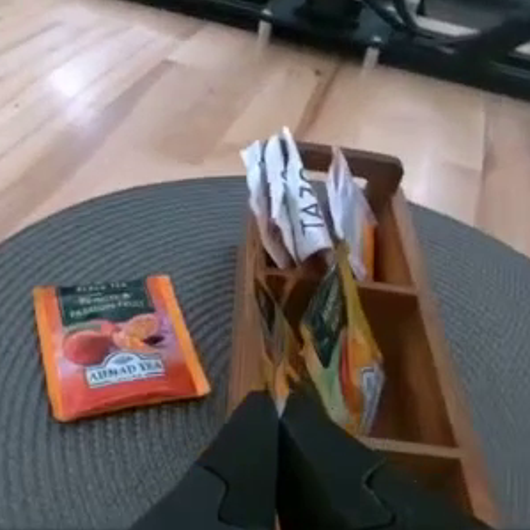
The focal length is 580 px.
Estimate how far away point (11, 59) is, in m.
0.46
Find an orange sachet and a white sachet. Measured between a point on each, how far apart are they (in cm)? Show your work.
Orange sachet: pixel (117, 350), depth ≈ 24.9 cm
White sachet: pixel (250, 155), depth ≈ 25.9 cm
Offset across the image ≈ 10.5 cm
Depth offset = 25.9 - 24.9 = 1.0 cm
Straight-line distance = √(offset across the image² + depth offset²) = √(10.5² + 1.0²) = 10.5 cm
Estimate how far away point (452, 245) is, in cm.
34.5
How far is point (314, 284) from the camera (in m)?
0.23
